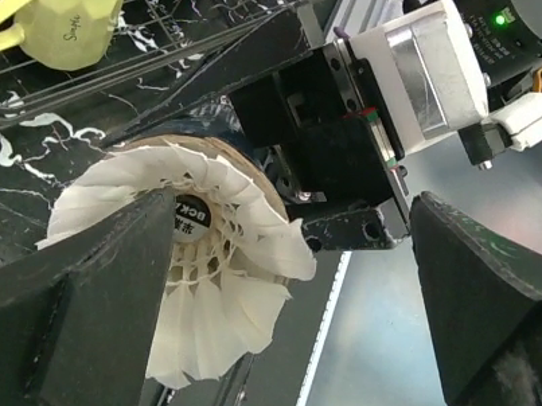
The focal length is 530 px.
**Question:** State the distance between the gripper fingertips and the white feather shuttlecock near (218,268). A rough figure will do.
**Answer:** 4 cm

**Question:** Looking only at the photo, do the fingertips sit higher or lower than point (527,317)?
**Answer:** higher

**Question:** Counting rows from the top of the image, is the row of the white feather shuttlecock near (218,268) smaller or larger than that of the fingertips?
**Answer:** larger

